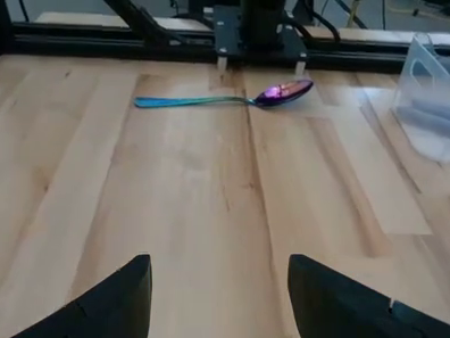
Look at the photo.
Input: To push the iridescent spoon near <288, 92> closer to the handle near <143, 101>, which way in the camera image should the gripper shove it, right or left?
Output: left
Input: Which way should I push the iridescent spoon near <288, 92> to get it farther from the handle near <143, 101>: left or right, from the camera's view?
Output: right
